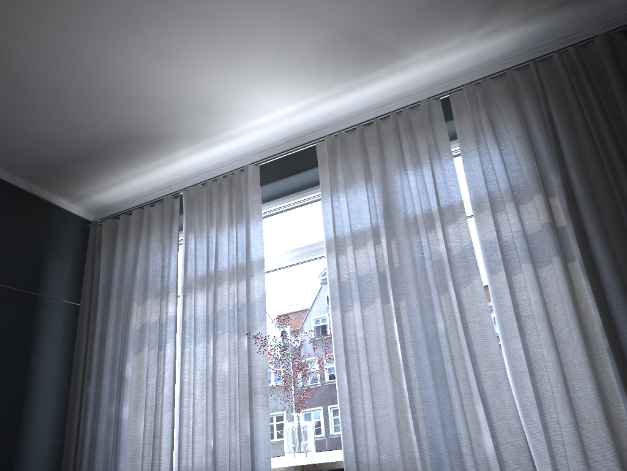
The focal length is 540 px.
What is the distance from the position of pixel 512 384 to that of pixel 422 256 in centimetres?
77

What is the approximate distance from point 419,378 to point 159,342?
1.78 metres

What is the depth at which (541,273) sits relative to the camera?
2.60m

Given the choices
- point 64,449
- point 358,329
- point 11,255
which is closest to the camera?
point 358,329

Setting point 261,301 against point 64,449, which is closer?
point 261,301

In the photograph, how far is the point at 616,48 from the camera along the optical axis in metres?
2.84

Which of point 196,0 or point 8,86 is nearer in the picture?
point 196,0

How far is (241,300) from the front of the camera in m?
3.37

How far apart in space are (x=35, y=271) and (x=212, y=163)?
5.07 ft

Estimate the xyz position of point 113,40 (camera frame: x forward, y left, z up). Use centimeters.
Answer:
(296, 109, 111)

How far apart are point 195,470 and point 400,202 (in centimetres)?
194

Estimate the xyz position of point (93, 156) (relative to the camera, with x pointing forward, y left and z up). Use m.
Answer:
(3.90, 1.58, 0.63)

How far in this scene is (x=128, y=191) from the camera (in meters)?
4.37

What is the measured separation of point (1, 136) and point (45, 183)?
600 millimetres

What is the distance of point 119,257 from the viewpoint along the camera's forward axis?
4074 millimetres

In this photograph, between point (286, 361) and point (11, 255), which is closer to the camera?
point (286, 361)

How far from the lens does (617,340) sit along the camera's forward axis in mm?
2350

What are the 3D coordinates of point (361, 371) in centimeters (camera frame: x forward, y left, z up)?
(289, -26, -68)

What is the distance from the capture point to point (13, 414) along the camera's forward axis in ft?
11.9

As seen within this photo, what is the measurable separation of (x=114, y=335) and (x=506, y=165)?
2809 mm

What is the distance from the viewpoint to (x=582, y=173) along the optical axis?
2.72 meters

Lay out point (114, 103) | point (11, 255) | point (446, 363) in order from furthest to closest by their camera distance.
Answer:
1. point (11, 255)
2. point (114, 103)
3. point (446, 363)

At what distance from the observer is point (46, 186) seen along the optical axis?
422 centimetres
